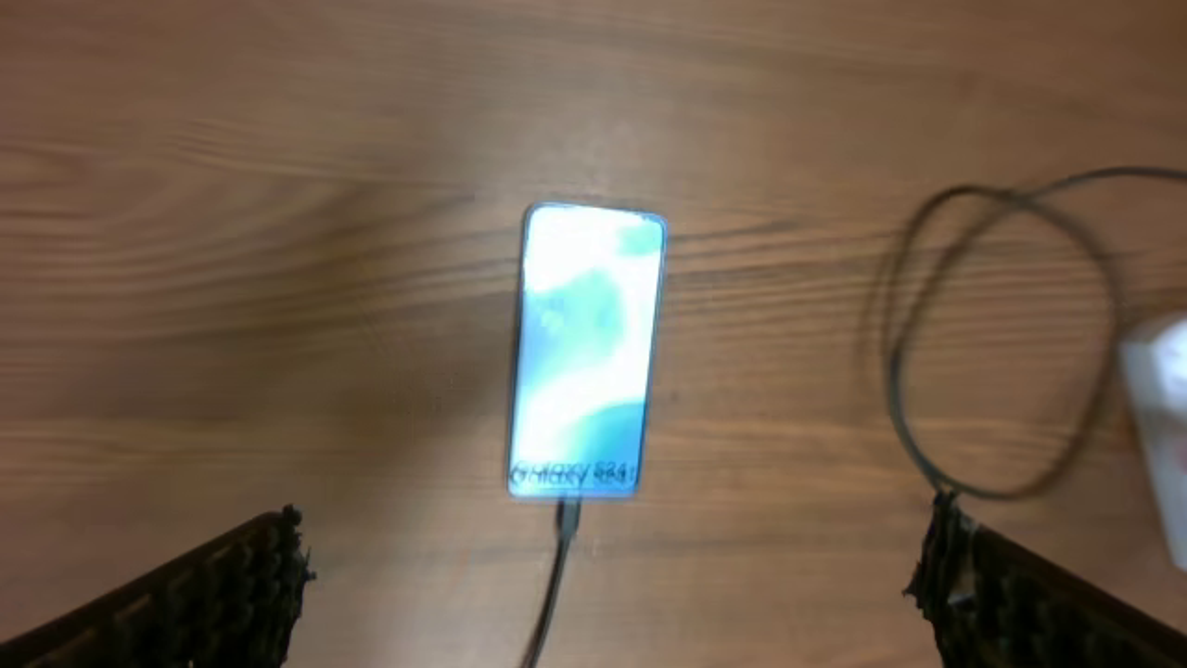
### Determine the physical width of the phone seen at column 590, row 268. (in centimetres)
7.4

